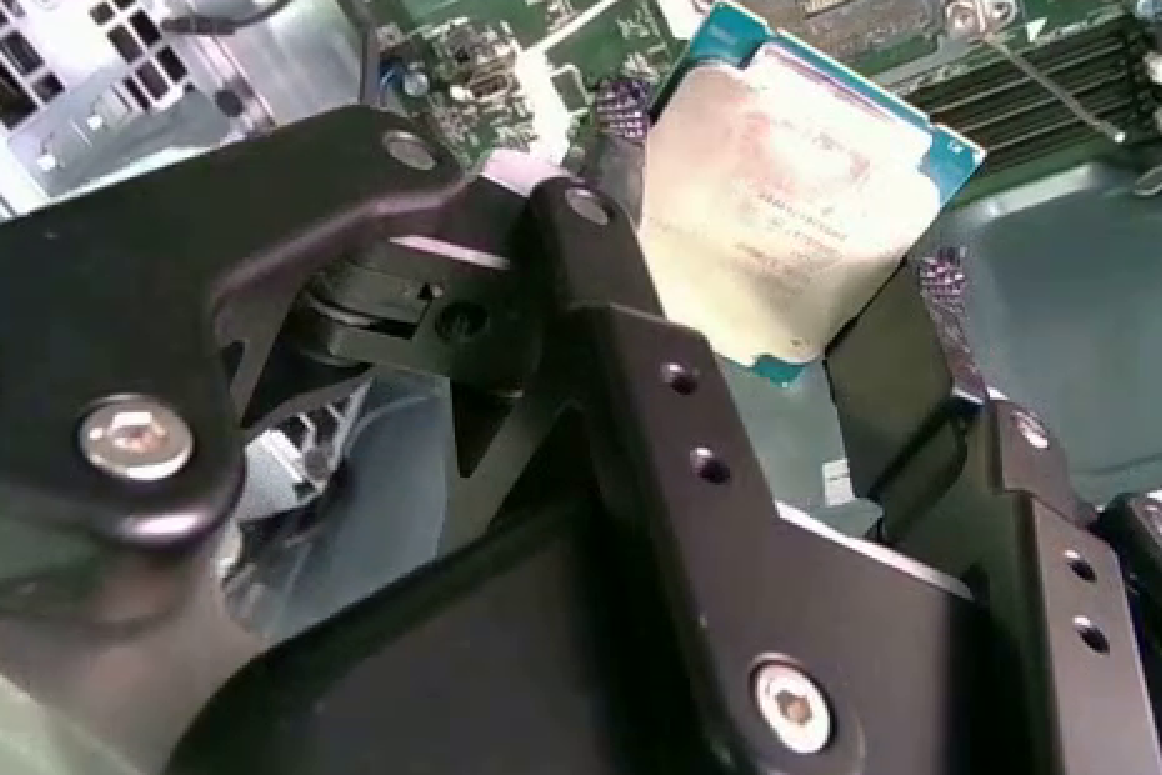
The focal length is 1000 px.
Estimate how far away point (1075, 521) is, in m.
0.107
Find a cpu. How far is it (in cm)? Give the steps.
Location: (788, 211)
Opposite edges: (651, 131), (889, 273)
Size in the image = √((889 − 651)² + (273 − 131)²) = 277 px
Physical size ≈ 4.2 cm
Depth = focal length × physical size / size in the image = 1000 × 4.2 / 277 = 15.2 cm
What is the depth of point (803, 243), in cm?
14.7
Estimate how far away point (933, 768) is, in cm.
7.1
